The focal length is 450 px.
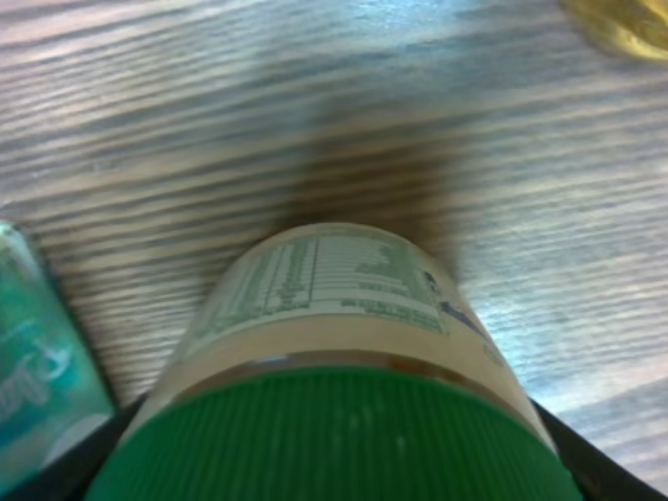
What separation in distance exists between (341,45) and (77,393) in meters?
0.107

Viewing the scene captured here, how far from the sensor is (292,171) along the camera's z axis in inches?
4.24

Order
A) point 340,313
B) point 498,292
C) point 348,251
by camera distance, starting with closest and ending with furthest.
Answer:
1. point 340,313
2. point 348,251
3. point 498,292

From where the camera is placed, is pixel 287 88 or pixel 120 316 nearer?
pixel 287 88

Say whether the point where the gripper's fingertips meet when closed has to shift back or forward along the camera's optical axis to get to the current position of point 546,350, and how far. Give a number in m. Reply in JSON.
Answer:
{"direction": "forward", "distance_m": 0.026}

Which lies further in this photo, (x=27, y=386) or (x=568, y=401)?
(x=568, y=401)

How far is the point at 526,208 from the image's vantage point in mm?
108

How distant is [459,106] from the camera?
0.101 metres

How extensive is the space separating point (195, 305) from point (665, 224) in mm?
121

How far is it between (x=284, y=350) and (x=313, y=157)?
5.7 cm

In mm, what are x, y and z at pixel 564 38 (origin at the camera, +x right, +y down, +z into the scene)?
(50, -46, 96)

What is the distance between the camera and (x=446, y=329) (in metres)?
0.073

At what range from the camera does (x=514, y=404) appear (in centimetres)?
6.4

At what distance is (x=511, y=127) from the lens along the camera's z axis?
4.03 inches

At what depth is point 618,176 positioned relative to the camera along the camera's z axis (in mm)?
105

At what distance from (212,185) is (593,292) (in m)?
0.100

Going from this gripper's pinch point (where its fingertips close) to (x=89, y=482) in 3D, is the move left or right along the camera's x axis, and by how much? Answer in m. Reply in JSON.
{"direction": "left", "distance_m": 0.034}

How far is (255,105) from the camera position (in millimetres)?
103

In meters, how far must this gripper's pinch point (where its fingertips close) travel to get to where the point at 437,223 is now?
0.050

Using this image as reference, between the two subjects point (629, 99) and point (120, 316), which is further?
point (120, 316)

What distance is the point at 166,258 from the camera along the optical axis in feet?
0.381

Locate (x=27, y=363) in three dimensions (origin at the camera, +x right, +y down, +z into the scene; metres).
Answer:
(-0.070, 0.026, 0.104)

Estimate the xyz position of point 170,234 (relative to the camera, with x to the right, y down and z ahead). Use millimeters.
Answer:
(-41, -4, 114)

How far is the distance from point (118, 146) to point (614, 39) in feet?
0.376

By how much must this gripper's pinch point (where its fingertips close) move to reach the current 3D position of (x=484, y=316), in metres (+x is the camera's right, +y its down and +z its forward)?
(0.038, -0.017, 0.023)

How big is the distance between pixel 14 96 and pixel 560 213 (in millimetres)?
132

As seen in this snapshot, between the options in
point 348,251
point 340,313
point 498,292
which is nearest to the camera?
point 340,313
